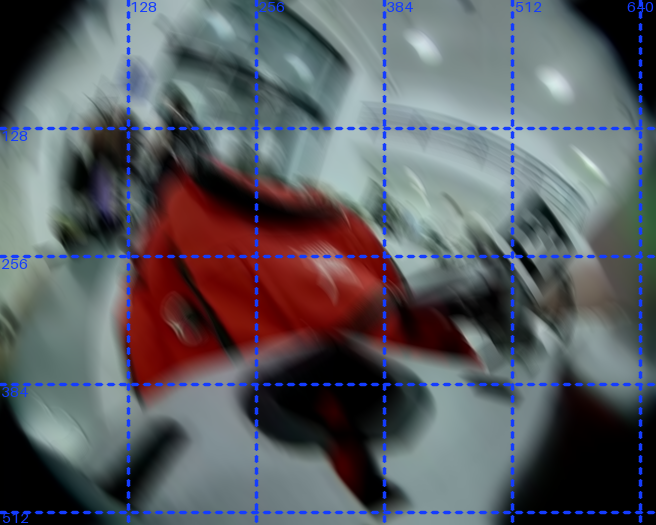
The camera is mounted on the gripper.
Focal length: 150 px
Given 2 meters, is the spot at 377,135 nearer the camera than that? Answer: Nope.
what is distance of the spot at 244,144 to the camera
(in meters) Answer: 2.21
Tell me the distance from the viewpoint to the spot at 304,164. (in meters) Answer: 3.52
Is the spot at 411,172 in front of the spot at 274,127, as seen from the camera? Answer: Nope.
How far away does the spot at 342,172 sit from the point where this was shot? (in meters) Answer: 4.11
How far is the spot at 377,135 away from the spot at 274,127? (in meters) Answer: 2.85
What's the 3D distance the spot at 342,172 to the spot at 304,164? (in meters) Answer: 1.18
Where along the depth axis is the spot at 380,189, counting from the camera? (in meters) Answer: 6.11
